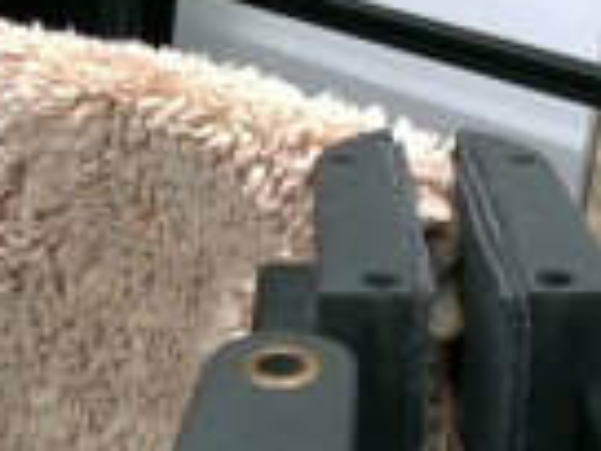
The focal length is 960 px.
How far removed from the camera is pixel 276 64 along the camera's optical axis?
5.642ft

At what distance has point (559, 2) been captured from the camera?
1311 millimetres

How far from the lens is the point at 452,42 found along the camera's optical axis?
43.39 inches

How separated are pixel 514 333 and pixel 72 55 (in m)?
0.119

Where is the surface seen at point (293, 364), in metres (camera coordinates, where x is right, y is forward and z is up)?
(0.000, 0.073, -0.010)

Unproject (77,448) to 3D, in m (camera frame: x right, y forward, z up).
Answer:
(-0.042, 0.187, -0.042)

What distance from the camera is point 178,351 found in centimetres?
17.0

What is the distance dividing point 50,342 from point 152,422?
0.080 feet

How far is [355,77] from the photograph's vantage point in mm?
1613

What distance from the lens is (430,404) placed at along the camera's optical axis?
92 mm

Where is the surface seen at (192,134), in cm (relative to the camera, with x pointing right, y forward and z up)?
(-1.6, 14.8, 1.4)

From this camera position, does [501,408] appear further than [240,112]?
No

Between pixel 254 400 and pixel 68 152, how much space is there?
110 millimetres

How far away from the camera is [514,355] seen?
7.9 cm

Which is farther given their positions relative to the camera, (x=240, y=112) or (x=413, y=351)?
(x=240, y=112)

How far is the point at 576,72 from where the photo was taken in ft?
3.328

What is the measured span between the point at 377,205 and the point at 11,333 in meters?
0.113

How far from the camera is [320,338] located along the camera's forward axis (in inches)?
2.94
